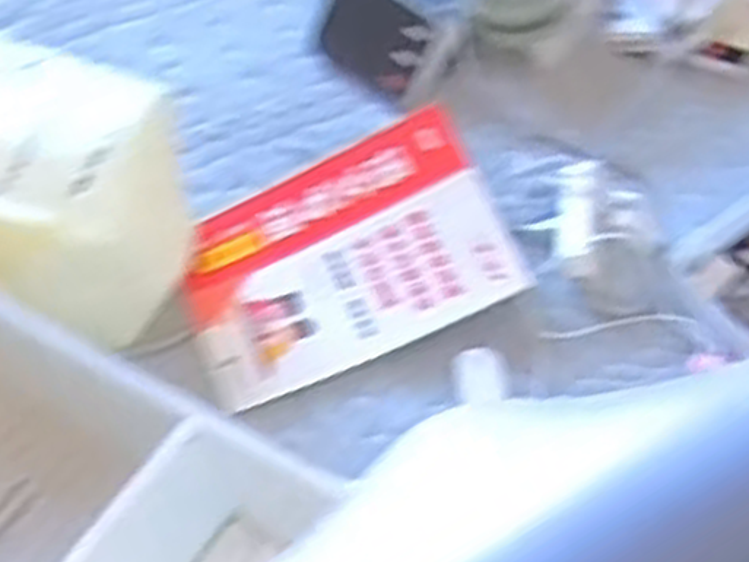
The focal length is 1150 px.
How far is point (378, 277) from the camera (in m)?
1.036
